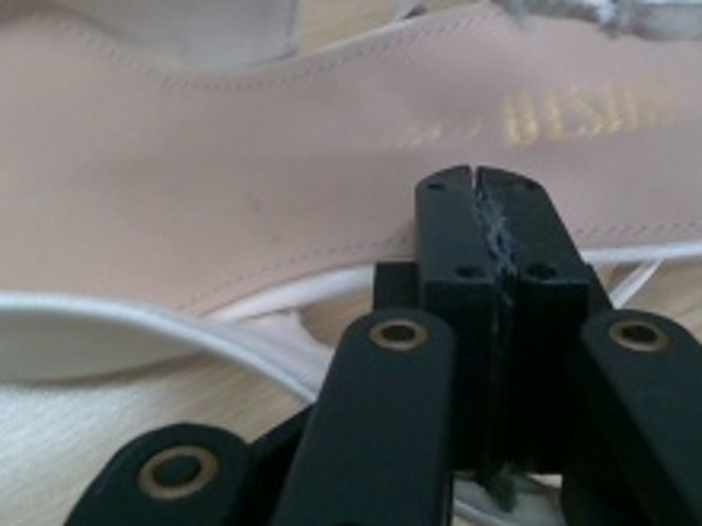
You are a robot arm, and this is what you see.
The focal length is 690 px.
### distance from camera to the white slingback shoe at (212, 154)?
15 cm.

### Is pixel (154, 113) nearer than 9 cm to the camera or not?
No.

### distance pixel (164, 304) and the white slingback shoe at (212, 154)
3 cm.

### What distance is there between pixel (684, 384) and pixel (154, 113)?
12 cm.

